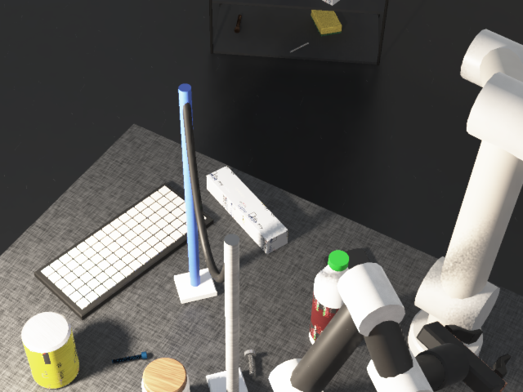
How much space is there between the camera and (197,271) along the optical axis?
158.2 centimetres

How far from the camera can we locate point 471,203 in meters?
1.310

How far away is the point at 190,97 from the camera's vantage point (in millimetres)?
1302

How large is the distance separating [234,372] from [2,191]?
139.7 cm

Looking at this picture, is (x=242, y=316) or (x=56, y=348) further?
(x=242, y=316)

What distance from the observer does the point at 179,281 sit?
161.8 cm

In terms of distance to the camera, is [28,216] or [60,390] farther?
[28,216]

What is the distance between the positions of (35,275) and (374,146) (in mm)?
1340

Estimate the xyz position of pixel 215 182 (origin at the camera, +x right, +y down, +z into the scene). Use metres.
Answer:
(-0.084, -0.025, 1.744)

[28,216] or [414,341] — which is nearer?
[414,341]

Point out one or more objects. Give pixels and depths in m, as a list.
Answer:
- keyboard (118, 251): 1.656 m
- bolt (250, 357): 1.521 m

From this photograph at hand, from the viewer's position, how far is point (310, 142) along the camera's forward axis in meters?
2.738

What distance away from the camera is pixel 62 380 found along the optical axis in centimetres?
147.7

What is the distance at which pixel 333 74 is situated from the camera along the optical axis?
294.2 centimetres

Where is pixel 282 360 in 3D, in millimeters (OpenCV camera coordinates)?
(34, 265, 1533)

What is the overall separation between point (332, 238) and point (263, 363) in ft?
0.952

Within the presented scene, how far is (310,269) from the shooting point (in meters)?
1.660

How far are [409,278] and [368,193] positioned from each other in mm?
969
